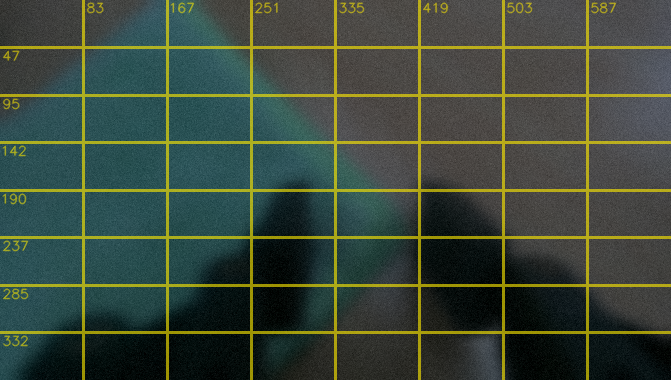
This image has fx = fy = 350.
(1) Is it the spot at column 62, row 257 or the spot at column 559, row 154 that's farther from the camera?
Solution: the spot at column 559, row 154
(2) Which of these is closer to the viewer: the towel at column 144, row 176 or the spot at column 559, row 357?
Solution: the spot at column 559, row 357
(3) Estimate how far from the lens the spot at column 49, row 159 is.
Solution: approx. 11.0cm
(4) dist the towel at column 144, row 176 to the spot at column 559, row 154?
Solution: approx. 13.6cm
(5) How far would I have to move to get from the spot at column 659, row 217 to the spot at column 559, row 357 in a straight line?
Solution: approx. 9.5cm
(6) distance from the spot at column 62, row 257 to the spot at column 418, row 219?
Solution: approx. 9.9cm
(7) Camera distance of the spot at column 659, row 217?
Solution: approx. 10.9cm
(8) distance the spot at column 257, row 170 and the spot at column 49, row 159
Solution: approx. 6.8cm
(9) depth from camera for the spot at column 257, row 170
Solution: approx. 10.5cm
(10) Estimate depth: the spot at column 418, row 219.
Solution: approx. 9.7cm
